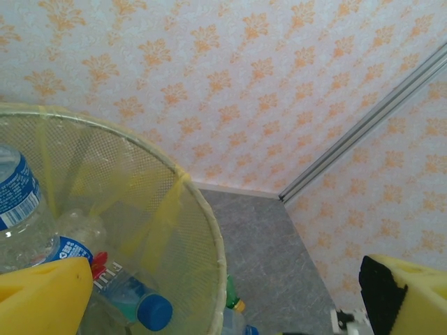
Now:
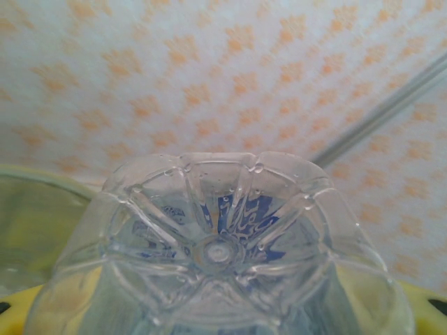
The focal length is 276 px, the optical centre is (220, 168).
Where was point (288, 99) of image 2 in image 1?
[304, 83]
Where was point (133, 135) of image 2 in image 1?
[164, 122]
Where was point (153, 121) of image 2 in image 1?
[181, 107]
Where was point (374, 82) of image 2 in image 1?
[385, 64]
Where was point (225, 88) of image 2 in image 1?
[245, 74]
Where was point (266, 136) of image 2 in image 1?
[285, 122]
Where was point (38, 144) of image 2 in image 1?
hidden
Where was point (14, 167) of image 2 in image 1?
[84, 116]
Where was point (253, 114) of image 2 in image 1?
[271, 100]
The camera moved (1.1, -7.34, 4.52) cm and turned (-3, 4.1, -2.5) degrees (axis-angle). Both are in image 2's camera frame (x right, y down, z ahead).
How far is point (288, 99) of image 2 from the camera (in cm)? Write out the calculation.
Match in image 1: (304, 83)
Lens distortion: small
Without the rotation = (304, 83) rotated by (3, -4.1, 2.5) degrees = (288, 72)
Disparity in y = 72 - 99 = -27 px
Pixels from centre = 72 - 168 = -96 px
Depth = (focal length * move down - pixels from centre * move ahead) / disparity = (276 * (-7.34) - (-96) * 4.52) / (-27) = (-2025.84 - (-433.92)) / (-27) = -1591.92 / (-27) = 59.0 cm
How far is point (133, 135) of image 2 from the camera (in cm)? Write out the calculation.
Match in image 1: (164, 122)
Lens distortion: small
Without the rotation = (164, 122) rotated by (3, -4.1, 2.5) degrees = (145, 103)
Disparity in y = 103 - 135 = -32 px
Pixels from centre = 103 - 168 = -65 px
Depth = (focal length * move down - pixels from centre * move ahead) / disparity = (276 * (-7.34) - (-65) * 4.52) / (-32) = (-2025.84 - (-293.8)) / (-32) = -1732.04 / (-32) = 54.1 cm
